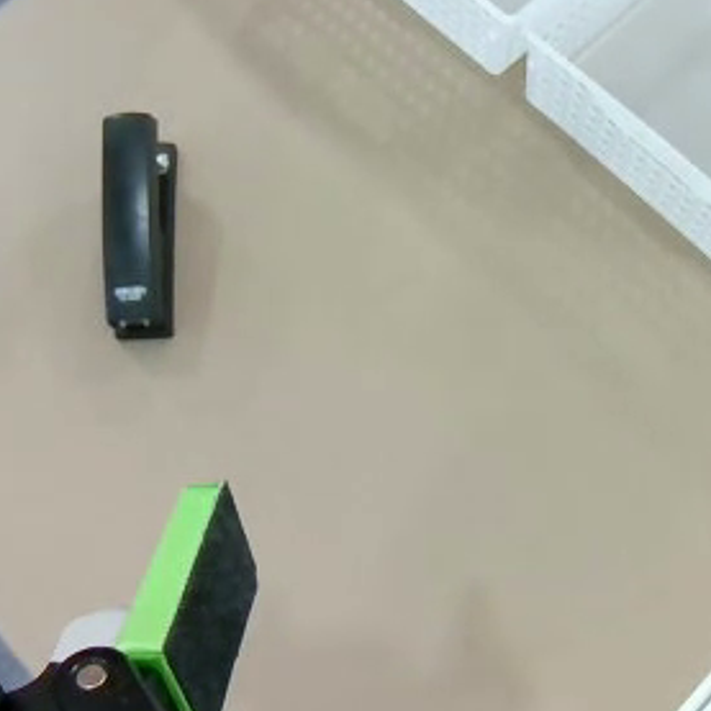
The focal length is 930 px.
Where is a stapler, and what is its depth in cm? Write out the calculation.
Position in the image: (134, 224)
Edges: (138, 114), (138, 337)
Size in the image = 337 - 114 = 223 px
Real size ≈ 12.0 cm
Depth = focal length · real size / size in the image = 930 · 12.0 / 223 = 50.0 cm
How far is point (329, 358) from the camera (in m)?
0.50
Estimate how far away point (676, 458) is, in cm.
48.4
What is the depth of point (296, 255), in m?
0.52
